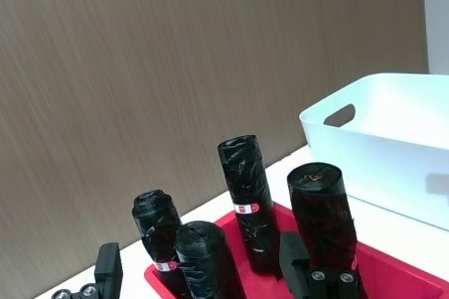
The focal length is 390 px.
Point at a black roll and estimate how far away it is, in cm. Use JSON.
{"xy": [208, 266], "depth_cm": 29.4}
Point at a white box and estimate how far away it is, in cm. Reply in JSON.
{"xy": [417, 151], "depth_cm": 42.1}
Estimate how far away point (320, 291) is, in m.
0.15
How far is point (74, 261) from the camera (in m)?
0.57
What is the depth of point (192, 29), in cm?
59.3
